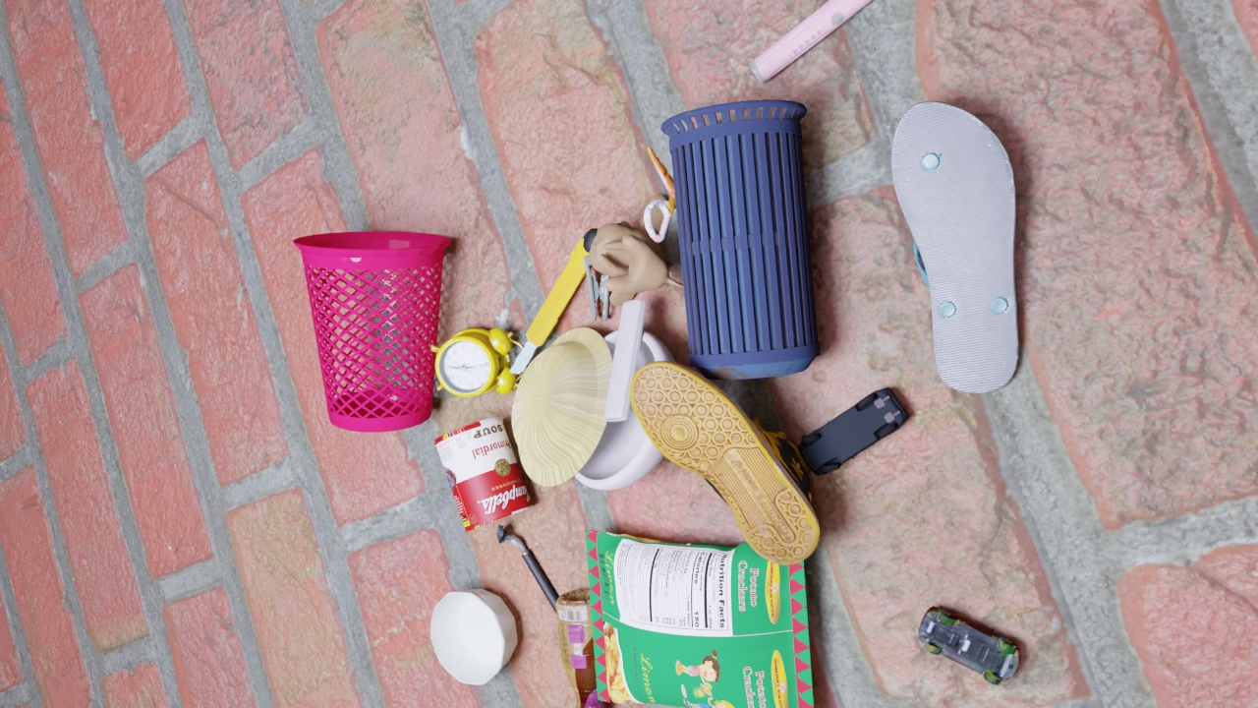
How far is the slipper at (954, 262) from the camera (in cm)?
81.9
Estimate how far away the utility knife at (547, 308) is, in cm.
105.2
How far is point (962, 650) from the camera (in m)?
0.825
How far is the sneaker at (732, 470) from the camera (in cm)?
89.1
